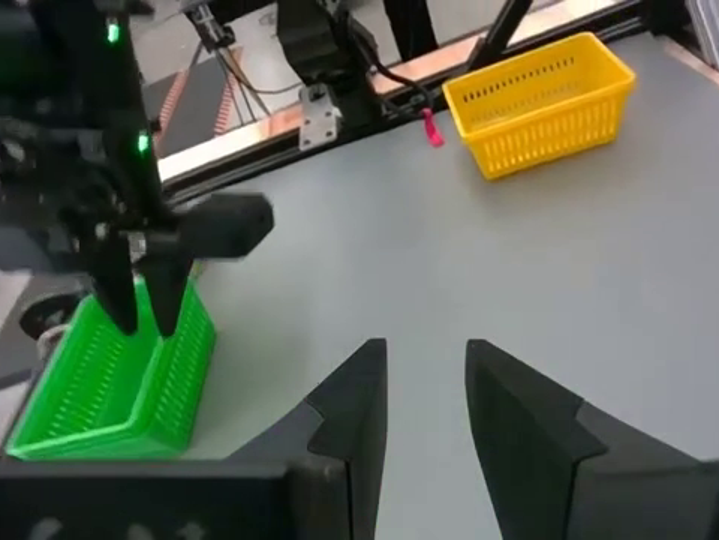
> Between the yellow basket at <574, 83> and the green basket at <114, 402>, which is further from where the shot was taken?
the yellow basket
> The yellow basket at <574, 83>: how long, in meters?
0.178 meters
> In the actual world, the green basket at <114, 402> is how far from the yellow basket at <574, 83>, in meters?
0.559 meters
